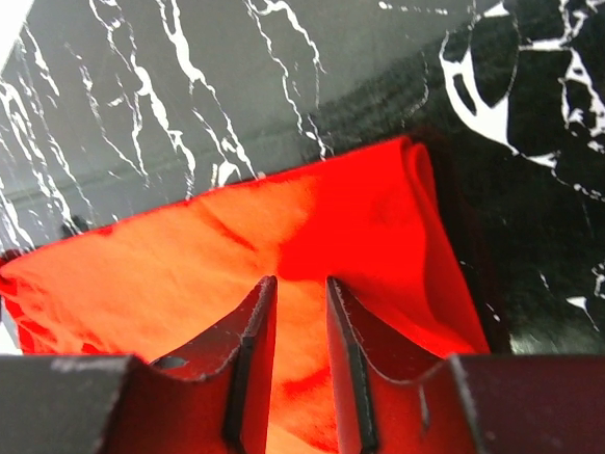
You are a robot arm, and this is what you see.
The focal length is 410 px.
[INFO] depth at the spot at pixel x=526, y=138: 98 mm
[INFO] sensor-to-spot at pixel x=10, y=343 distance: 677 mm
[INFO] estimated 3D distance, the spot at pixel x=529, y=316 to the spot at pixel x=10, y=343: 809 mm
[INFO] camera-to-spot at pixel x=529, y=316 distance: 114 mm
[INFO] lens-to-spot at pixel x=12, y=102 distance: 297 mm
